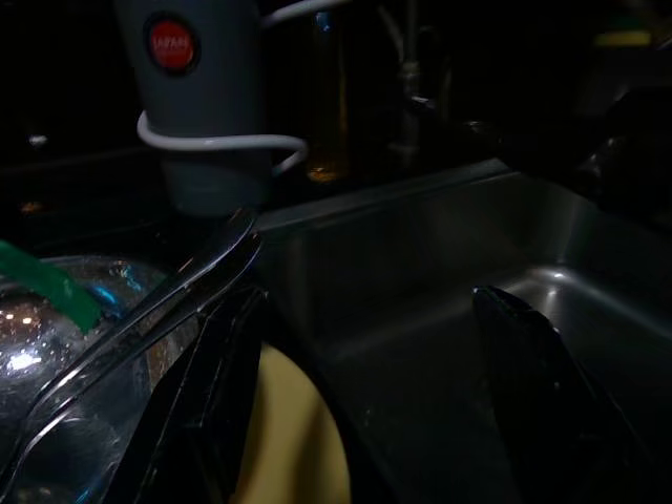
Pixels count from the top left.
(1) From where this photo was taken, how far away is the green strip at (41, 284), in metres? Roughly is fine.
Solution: 0.19 m
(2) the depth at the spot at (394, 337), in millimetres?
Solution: 547 mm
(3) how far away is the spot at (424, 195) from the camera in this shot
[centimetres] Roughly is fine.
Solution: 51 cm
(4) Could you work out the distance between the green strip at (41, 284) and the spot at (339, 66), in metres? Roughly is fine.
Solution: 0.34 m
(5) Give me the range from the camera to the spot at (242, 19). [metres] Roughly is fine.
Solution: 0.35 m
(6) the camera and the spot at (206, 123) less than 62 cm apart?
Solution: Yes
